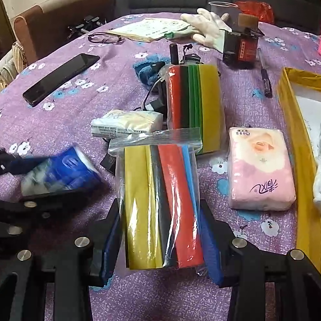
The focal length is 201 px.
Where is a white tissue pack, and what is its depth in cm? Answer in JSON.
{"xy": [126, 123], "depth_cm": 18.3}
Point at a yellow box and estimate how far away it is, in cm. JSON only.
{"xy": [292, 109], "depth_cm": 17.6}
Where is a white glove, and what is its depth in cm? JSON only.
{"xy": [207, 21], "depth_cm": 36.0}
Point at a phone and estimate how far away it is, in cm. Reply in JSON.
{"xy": [60, 79], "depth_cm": 31.9}
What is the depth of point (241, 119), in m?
0.217
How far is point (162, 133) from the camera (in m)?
0.145
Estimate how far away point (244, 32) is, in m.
0.256
